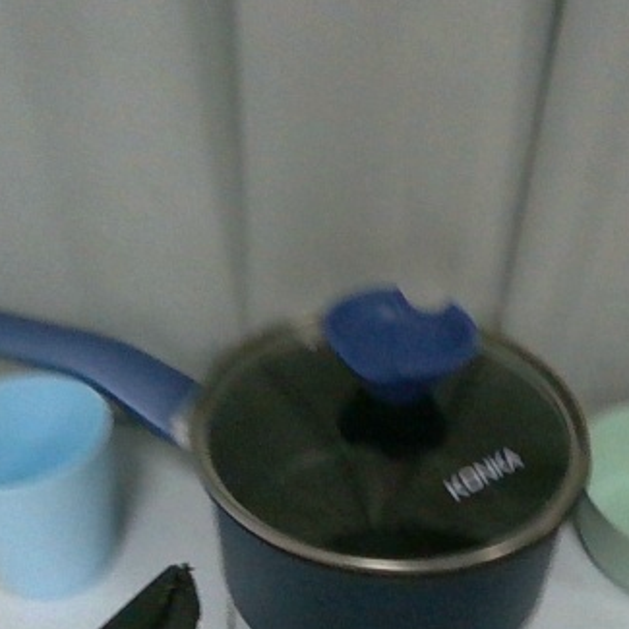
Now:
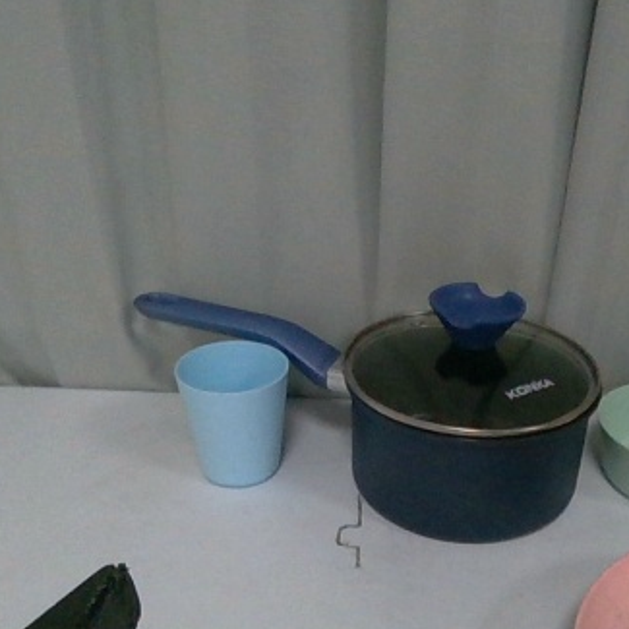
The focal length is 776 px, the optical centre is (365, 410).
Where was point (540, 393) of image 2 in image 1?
[500, 484]
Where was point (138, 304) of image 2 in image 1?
out of view
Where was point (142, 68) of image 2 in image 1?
out of view
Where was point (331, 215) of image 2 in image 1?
[168, 176]
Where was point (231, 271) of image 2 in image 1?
[20, 264]
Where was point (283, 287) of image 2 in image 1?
[106, 284]
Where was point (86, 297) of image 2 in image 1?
out of view
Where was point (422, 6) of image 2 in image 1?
out of view
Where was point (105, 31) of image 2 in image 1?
out of view
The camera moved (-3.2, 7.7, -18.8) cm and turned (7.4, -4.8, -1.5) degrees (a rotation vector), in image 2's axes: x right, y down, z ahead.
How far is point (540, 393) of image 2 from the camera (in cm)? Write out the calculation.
Match in image 1: (500, 484)
Lens distortion: small
With the camera's turn undone = (500, 484) rotated by (-7.4, 4.8, 1.5) degrees = (568, 594)
Shift in y = 594 − 393 = 201 px
Pixels from centre = 594 − 410 = 184 px
Depth = (focal length × move down − pixels from centre × move ahead) ÷ shift = (776 × 7.7 − 184 × (-18.8)) ÷ 201 = (5975.2 − (-3459.2)) ÷ 201 = 9434.4 ÷ 201 = 46.9 cm
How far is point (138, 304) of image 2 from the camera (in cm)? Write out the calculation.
Match in image 1: out of view, so can't triangulate
Depth ≈ 58.0 cm
